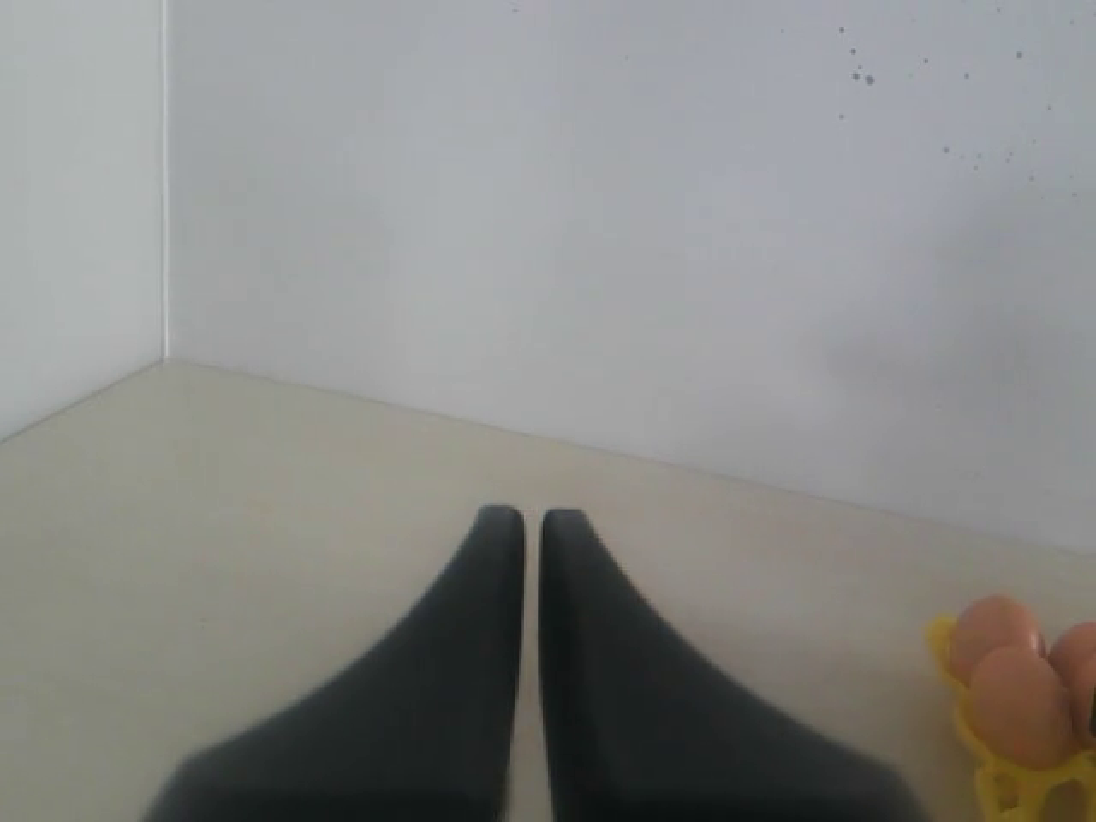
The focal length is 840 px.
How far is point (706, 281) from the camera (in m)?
0.647
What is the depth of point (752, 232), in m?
0.626
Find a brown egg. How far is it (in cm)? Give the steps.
Position in the image: (1021, 718)
Opposite edges: (1011, 646), (1028, 766)
Size in the image = sqrt((1028 - 1011)**2 + (766 - 646)**2) = 121 px
Actual size ~ 5.2 cm
Depth = focal length * actual size / size in the image = 840 * 5.2 / 121 = 36.1 cm
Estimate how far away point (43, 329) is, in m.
0.627
